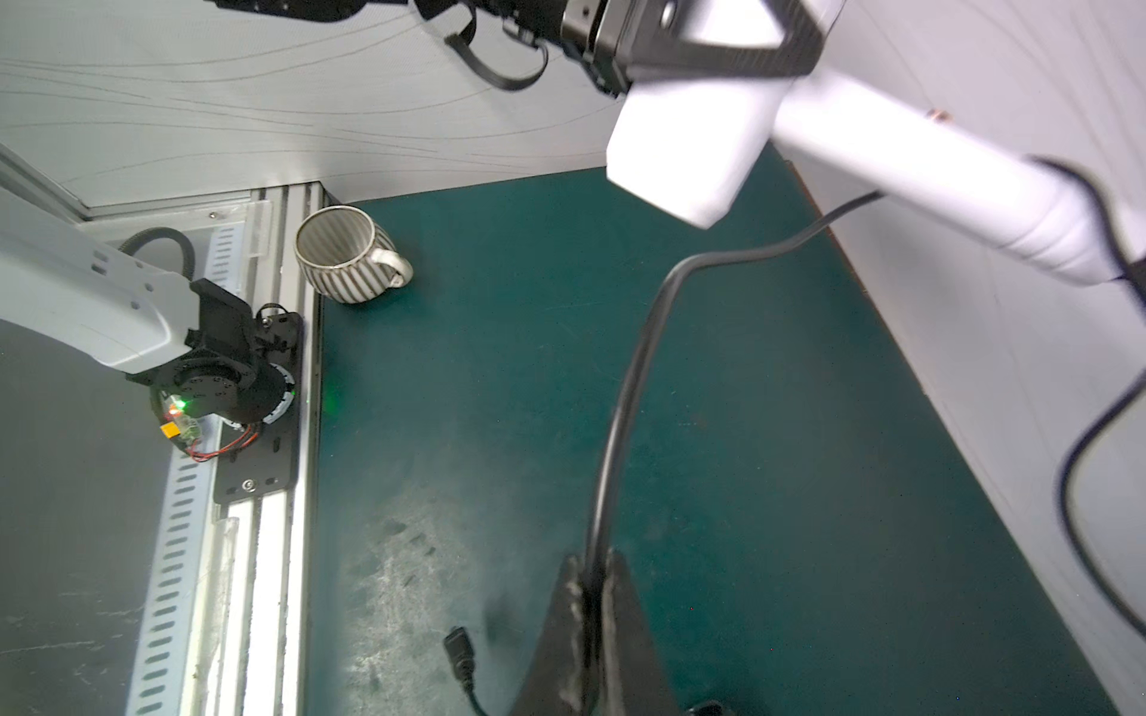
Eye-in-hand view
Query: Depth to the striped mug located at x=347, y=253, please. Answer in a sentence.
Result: The striped mug located at x=347, y=253 sits 494 millimetres from the camera.
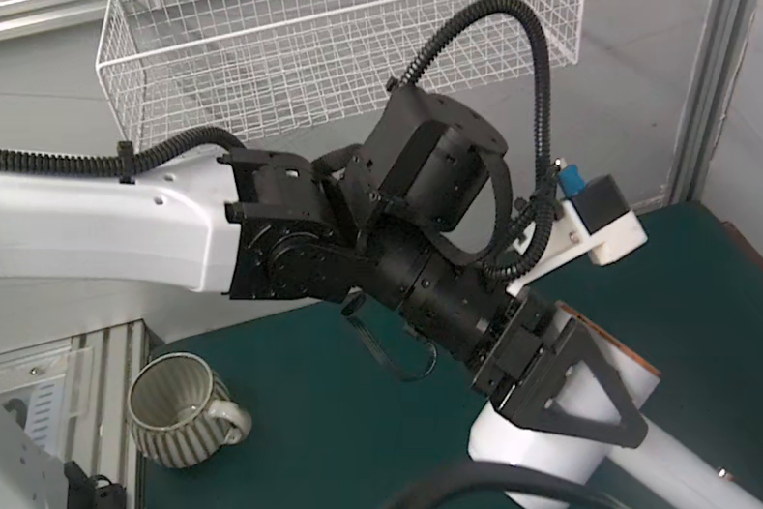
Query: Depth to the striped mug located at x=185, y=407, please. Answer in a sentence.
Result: The striped mug located at x=185, y=407 sits 685 millimetres from the camera.
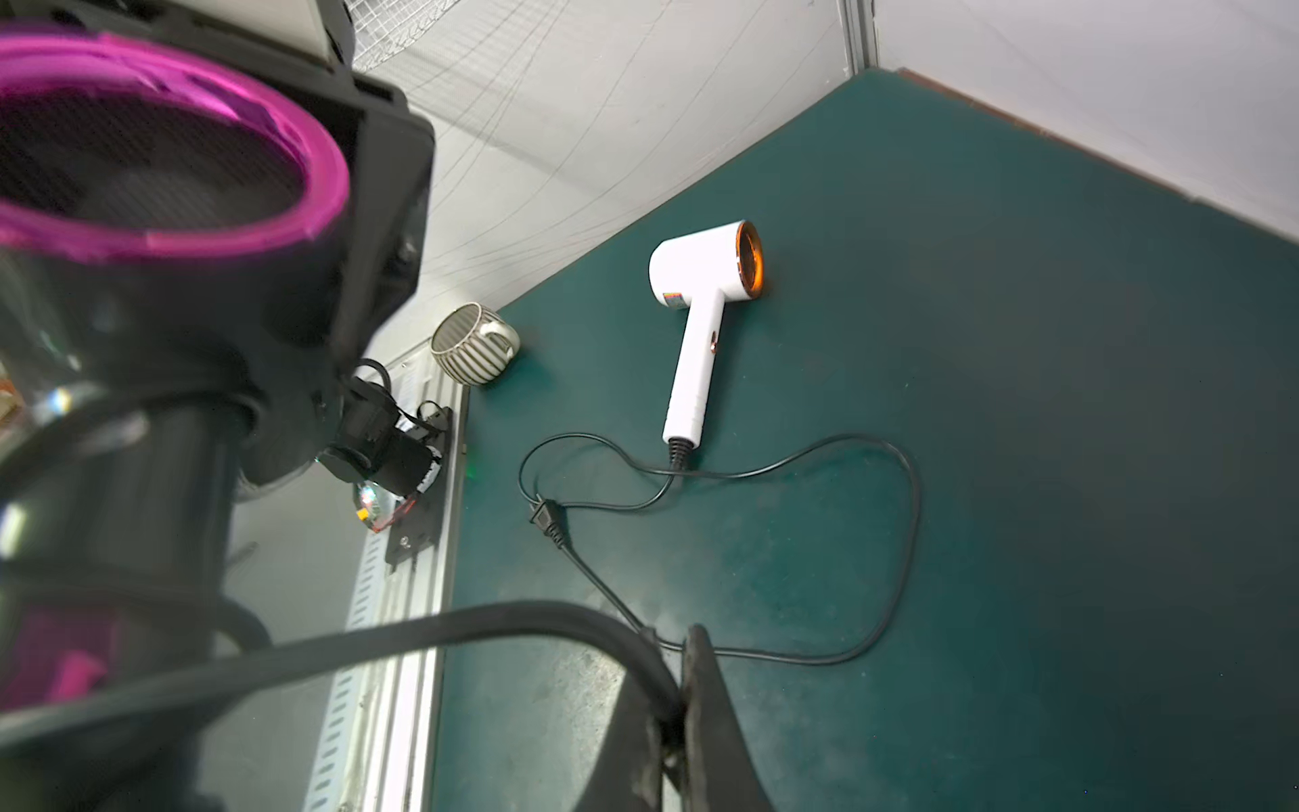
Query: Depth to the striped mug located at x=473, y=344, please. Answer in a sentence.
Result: The striped mug located at x=473, y=344 sits 602 millimetres from the camera.
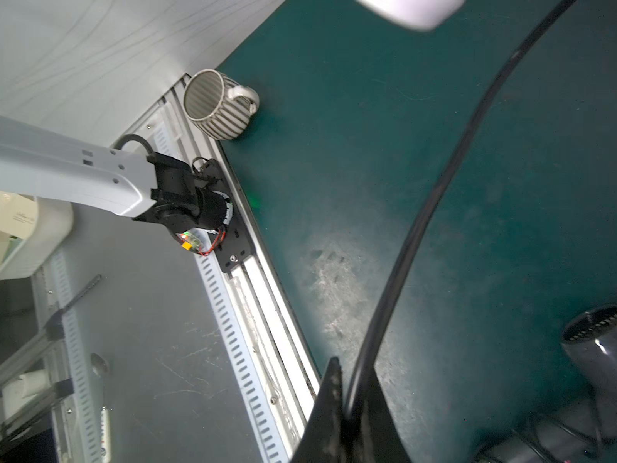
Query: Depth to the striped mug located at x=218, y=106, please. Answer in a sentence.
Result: The striped mug located at x=218, y=106 sits 422 millimetres from the camera.
